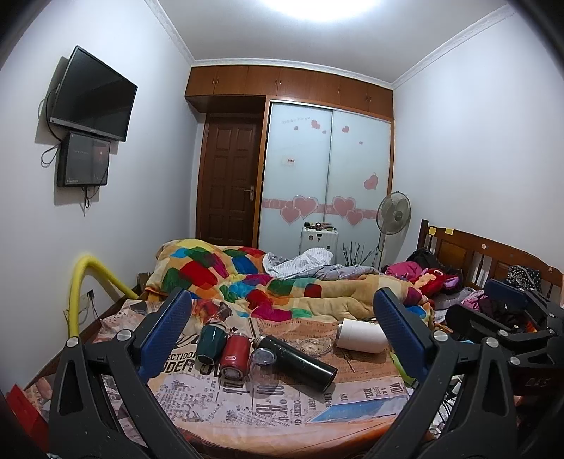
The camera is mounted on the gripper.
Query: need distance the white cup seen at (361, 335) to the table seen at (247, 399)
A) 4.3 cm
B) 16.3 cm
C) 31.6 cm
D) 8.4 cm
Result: C)
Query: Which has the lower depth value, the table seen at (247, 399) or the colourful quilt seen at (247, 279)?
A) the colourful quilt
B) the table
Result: B)
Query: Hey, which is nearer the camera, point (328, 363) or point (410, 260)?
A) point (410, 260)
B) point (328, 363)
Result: B)
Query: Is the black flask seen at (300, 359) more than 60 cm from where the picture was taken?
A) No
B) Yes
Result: A)
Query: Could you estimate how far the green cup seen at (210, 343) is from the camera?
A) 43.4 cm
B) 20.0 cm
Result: A)
